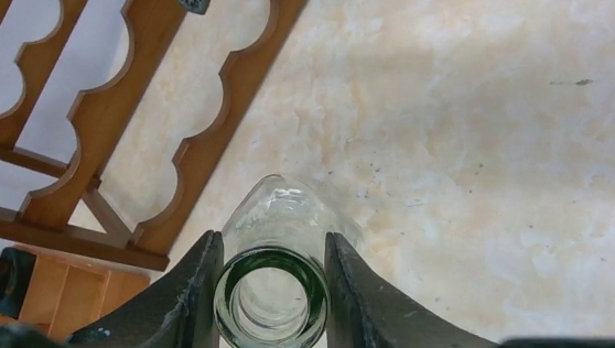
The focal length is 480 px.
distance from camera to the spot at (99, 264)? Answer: 486 mm.
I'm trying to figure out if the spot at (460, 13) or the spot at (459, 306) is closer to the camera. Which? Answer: The spot at (459, 306).
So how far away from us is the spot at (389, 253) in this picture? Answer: 338 mm.
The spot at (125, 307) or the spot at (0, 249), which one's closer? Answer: The spot at (125, 307).
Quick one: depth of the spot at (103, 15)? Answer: 732 mm.
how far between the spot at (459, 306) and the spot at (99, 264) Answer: 365 mm.
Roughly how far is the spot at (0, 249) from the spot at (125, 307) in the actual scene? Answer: 652 mm.
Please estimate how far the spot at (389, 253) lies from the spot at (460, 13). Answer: 187 mm.
